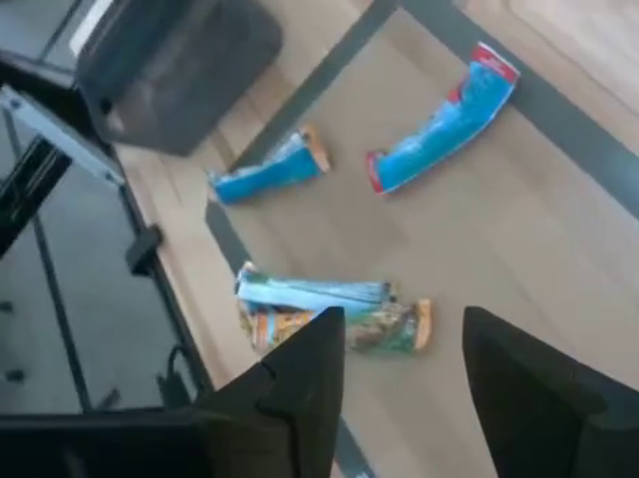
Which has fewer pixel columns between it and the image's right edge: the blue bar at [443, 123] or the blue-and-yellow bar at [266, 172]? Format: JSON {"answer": "the blue bar"}
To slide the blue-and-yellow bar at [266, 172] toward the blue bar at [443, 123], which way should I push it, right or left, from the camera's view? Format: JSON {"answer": "right"}
